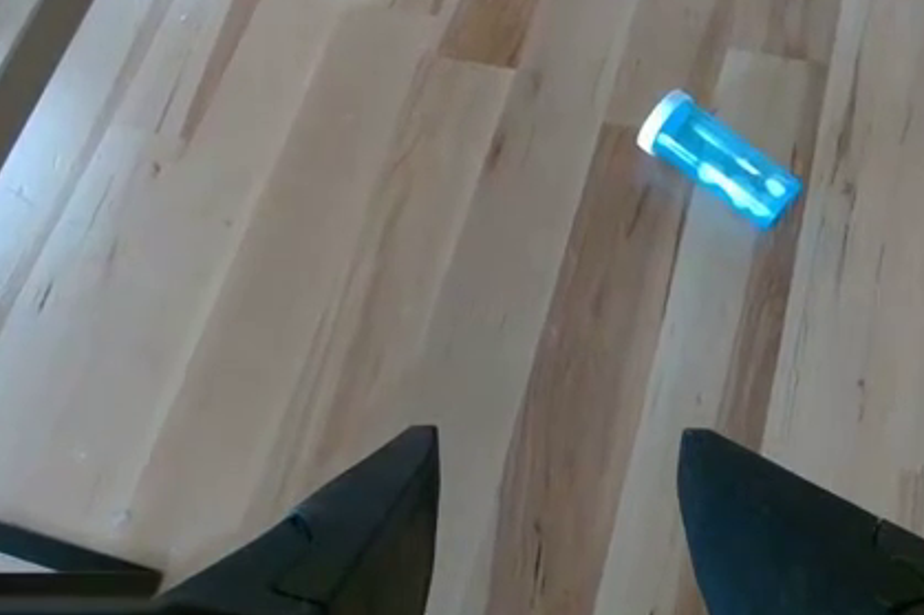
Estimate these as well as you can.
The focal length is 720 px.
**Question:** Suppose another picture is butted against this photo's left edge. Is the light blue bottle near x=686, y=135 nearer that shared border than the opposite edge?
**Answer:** No

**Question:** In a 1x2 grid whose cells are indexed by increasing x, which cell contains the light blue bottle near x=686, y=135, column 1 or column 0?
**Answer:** Column 1

